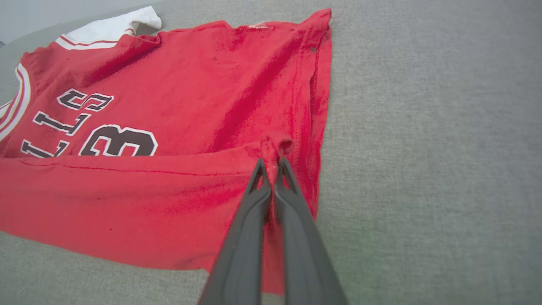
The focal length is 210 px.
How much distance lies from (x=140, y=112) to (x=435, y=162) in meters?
0.246

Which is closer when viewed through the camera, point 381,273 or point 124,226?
point 381,273

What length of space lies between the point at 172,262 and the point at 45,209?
12.2 cm

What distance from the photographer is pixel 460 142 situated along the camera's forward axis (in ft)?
0.458

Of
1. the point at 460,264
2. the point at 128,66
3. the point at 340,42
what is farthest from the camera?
the point at 128,66

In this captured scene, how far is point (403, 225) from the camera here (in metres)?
0.125

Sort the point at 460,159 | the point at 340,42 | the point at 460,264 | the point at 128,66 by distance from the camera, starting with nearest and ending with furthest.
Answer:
1. the point at 460,264
2. the point at 460,159
3. the point at 340,42
4. the point at 128,66

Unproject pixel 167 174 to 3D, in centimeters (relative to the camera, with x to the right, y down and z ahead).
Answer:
(-6.9, 1.7, 14.0)

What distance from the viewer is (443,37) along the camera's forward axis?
185 mm

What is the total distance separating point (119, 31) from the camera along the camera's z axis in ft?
0.872

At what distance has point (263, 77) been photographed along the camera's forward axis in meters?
0.178

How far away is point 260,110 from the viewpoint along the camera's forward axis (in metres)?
0.175

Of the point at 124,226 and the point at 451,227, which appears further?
the point at 124,226

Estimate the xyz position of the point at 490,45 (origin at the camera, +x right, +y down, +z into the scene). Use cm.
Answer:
(19.7, -9.4, 17.3)

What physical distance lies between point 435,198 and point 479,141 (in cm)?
5.6

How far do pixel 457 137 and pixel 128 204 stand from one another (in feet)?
0.783

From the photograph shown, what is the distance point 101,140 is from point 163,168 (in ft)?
0.308

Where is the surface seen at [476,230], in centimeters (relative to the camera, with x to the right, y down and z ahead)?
(12.4, 4.8, 11.8)

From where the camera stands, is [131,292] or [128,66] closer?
[131,292]

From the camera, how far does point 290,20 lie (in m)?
0.232

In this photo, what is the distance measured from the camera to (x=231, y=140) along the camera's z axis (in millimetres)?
168

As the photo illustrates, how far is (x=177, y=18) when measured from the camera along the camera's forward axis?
0.940ft

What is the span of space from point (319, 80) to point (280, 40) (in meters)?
0.058
